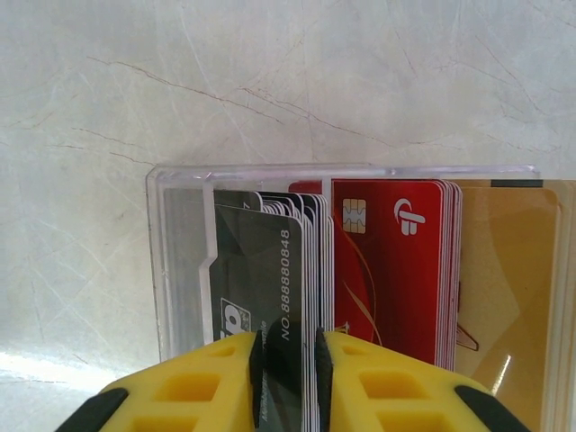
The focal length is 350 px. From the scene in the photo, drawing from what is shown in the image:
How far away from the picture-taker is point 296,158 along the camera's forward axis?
0.151m

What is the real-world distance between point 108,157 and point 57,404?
9.6cm

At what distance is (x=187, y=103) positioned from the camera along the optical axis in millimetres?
135

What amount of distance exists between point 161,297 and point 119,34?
9.9 centimetres

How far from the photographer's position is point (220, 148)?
14.0 centimetres

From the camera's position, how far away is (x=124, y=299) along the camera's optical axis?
0.136 metres

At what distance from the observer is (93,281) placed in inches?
5.20

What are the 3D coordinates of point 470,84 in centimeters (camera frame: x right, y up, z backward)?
(9.2, 6.6, -17.3)

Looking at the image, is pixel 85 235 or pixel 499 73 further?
pixel 499 73

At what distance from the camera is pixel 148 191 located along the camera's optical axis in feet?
0.440

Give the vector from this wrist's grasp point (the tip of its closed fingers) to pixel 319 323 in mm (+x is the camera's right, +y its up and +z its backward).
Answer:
(7, 8, 3)

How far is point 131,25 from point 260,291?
10.6 cm

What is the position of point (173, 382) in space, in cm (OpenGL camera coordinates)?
(-2.1, -3.2, -6.8)

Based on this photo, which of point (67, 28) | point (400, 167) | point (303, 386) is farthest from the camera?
point (400, 167)

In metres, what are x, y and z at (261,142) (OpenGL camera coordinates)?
(-0.009, 0.031, -0.145)

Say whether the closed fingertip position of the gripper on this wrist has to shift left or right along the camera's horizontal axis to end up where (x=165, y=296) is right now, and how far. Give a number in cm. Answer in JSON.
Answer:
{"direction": "left", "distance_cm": 4.9}

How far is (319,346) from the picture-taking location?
0.083 meters

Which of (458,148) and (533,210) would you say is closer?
(533,210)

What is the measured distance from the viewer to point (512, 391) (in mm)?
111

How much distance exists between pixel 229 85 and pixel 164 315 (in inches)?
3.74

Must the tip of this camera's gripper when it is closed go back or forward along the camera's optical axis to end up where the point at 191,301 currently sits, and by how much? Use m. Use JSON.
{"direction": "forward", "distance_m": 0.051}

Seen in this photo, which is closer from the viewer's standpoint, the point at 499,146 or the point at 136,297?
the point at 136,297

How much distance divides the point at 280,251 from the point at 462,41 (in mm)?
151

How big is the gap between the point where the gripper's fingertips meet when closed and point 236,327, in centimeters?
2.0

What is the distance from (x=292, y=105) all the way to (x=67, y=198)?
0.093m

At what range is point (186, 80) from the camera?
133 millimetres

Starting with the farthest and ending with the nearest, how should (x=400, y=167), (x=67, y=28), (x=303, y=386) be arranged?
1. (x=400, y=167)
2. (x=67, y=28)
3. (x=303, y=386)
